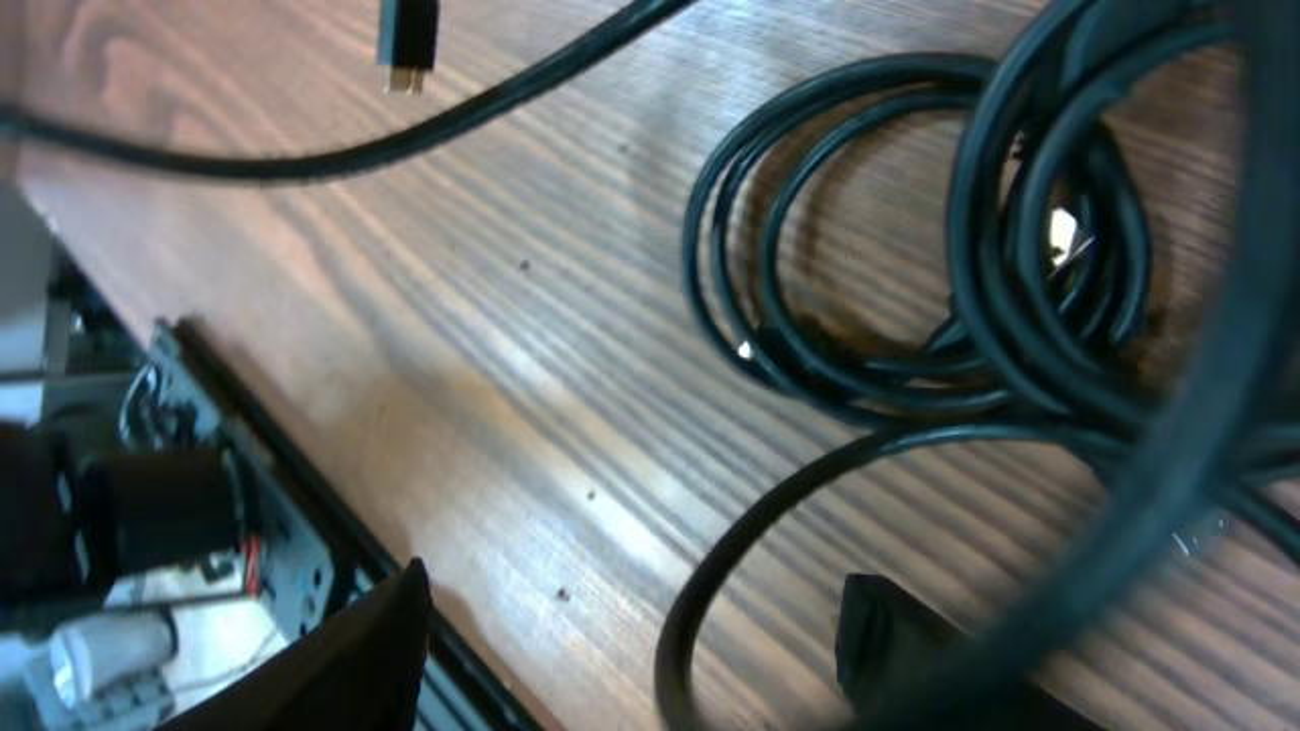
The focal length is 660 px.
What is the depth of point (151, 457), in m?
0.316
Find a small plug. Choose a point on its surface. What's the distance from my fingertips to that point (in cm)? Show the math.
Where the fingertips would meet: pixel (641, 606), depth ≈ 9.5 cm
Small plug: pixel (403, 63), depth ≈ 16.9 cm
Forward = object depth - fingertip depth = 16.9 - 9.5 = 7.4 cm
Right of the fingertips ≈ -6.2 cm
Down from the fingertips ≈ -11.2 cm
Distance = sqrt(forward^2 + right^2 + down^2) = sqrt(7.4^2 + (-6.2)^2 + (-11.2)^2) = 14.8 cm
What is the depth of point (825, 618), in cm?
19.4
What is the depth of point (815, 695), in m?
0.197
